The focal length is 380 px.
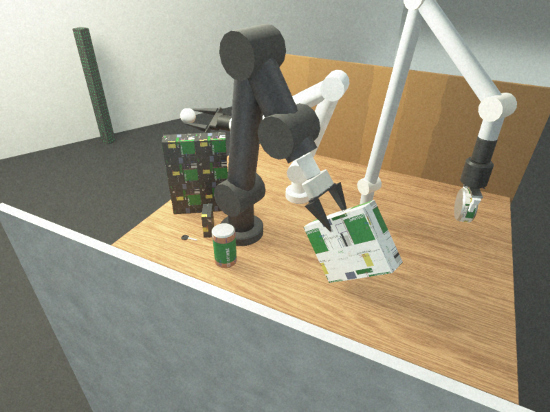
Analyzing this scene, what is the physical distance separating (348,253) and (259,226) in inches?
14.31

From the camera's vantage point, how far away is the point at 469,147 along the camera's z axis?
4.735 ft

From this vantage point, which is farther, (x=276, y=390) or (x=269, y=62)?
(x=269, y=62)

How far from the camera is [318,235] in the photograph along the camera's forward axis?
1.014 metres

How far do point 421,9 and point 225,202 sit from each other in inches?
27.99

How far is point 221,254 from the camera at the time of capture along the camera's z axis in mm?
1094

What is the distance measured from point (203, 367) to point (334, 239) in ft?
1.420

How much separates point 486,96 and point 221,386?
33.13 inches

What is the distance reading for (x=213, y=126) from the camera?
1346mm

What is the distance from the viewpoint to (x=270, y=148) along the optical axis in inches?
37.12

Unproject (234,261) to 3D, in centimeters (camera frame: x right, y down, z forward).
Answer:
(-11.9, 16.4, 113.1)

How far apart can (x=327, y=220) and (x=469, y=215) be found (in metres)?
0.345

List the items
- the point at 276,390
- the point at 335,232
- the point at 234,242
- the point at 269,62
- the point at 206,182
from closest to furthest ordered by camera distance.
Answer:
the point at 276,390 → the point at 269,62 → the point at 335,232 → the point at 234,242 → the point at 206,182

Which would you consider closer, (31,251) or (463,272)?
(31,251)

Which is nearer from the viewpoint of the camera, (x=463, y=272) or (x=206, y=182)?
(x=463, y=272)

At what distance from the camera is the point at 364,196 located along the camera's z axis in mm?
1247

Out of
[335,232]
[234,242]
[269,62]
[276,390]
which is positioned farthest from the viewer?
[234,242]

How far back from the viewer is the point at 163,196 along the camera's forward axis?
2.802 metres

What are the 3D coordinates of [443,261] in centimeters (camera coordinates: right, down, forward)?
(51.5, 16.9, 116.7)

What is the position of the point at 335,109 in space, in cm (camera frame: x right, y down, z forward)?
(25.5, -40.4, 160.1)

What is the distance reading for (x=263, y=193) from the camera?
1191 millimetres

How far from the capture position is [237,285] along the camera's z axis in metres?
1.071

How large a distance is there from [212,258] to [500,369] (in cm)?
79.0
